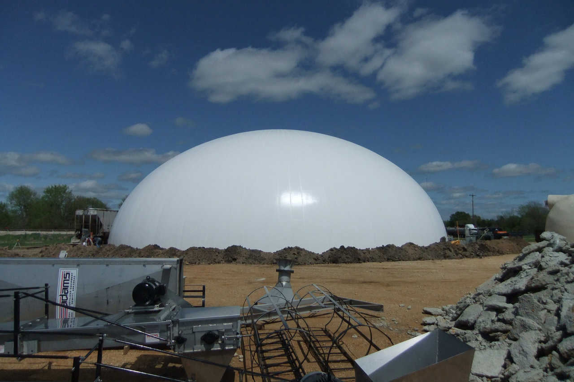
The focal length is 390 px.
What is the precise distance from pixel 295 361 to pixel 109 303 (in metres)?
3.02

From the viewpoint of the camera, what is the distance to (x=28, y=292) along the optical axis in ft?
18.4

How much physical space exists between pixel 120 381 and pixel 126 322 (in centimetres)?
146

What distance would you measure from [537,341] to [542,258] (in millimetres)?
3217

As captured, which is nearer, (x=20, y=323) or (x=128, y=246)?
(x=20, y=323)

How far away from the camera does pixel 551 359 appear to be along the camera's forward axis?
472 centimetres

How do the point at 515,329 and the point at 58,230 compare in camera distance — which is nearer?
the point at 515,329

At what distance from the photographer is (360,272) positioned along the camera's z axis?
16.4m

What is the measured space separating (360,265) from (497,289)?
427 inches

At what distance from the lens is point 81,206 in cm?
7219

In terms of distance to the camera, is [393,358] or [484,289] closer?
[393,358]

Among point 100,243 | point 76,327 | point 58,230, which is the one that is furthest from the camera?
point 58,230

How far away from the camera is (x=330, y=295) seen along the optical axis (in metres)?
9.04

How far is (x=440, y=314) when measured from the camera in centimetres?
868

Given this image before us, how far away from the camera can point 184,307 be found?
525 cm

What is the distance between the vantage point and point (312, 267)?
57.2ft

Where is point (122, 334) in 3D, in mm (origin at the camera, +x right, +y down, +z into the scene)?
(-1765, 1546, 4176)

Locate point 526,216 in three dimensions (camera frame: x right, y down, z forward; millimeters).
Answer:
(36826, 3935, 59844)

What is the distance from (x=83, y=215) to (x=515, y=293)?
100 ft

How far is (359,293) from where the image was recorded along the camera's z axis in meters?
12.0

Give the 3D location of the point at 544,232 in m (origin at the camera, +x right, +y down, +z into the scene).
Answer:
(6.21, 1.01, 9.38)

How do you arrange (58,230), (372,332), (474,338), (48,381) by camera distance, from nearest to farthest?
(48,381)
(474,338)
(372,332)
(58,230)

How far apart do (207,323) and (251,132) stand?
22279 millimetres
